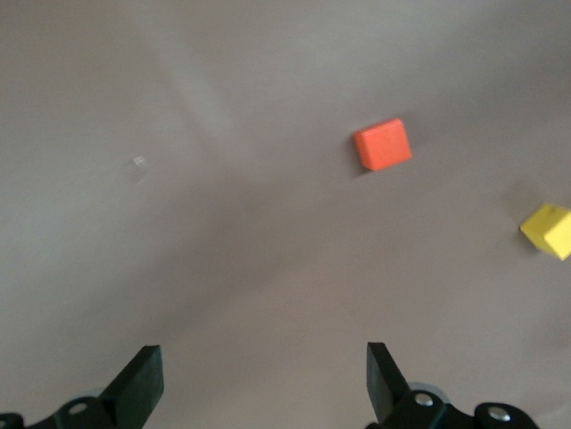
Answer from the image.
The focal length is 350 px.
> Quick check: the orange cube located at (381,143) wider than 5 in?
No.
